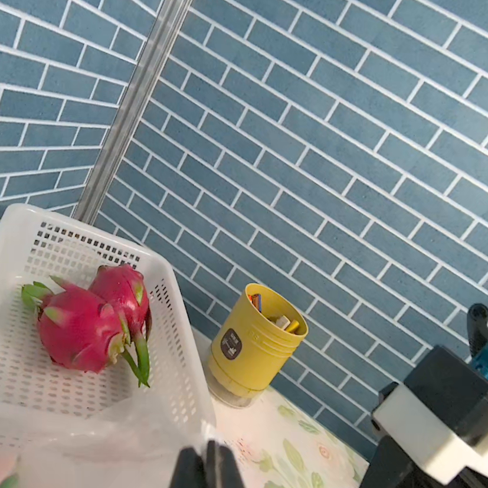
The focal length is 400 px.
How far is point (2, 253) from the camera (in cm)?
48.0
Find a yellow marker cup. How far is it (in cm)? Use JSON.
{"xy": [249, 350], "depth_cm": 58.7}
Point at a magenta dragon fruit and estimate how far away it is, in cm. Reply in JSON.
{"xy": [84, 333], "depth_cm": 46.3}
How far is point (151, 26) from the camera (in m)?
0.69
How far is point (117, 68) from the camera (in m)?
0.67
